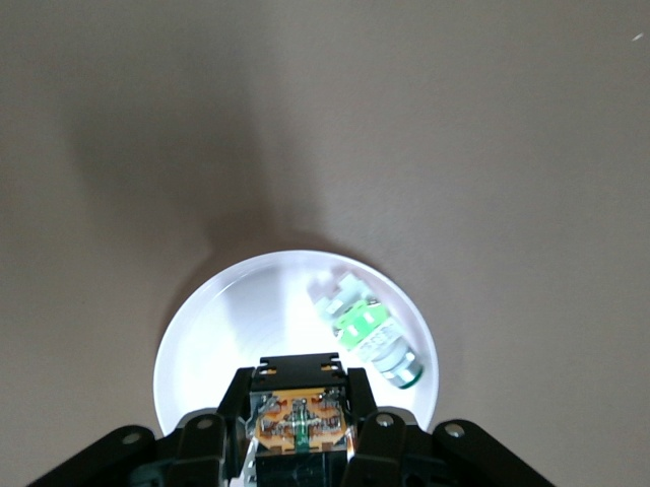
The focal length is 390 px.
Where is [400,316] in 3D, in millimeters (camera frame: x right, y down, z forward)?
(48, 46, 257)

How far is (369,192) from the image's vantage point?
0.255m

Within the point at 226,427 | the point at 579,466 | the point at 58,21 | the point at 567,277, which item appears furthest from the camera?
the point at 579,466

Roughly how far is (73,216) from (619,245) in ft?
1.202

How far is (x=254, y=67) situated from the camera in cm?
23.6

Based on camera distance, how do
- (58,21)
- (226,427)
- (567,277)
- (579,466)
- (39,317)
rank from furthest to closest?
(579,466)
(567,277)
(39,317)
(58,21)
(226,427)

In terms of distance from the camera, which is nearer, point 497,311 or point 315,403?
point 315,403

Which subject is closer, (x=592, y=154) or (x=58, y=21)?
(x=58, y=21)

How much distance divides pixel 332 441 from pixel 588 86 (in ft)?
0.891

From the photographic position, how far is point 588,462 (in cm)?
30.4

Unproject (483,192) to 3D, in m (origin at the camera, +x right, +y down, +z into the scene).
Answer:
(0.105, -0.035, 0.262)

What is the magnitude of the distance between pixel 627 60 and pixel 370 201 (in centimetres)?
19.3

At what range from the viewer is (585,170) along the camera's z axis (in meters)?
0.266

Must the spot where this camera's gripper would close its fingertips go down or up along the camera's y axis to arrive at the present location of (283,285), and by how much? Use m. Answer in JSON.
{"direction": "up", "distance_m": 0.033}

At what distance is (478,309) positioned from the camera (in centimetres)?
27.5

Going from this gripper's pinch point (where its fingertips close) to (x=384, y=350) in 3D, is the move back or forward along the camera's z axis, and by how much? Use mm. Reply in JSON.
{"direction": "forward", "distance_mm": 79}

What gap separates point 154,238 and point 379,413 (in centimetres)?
18.8

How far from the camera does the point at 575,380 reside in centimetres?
29.1

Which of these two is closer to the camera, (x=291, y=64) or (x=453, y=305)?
(x=291, y=64)

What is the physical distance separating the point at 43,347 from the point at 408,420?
0.763 feet

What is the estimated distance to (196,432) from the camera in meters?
0.111

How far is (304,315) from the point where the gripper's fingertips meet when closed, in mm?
98

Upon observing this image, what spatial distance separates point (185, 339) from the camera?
25.2 cm

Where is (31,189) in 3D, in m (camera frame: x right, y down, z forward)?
(-0.179, -0.034, 0.236)

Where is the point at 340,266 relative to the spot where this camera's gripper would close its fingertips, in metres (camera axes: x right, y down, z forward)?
(0.019, -0.046, 0.082)

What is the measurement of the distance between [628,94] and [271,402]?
0.297 m

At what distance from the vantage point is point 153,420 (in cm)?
26.7
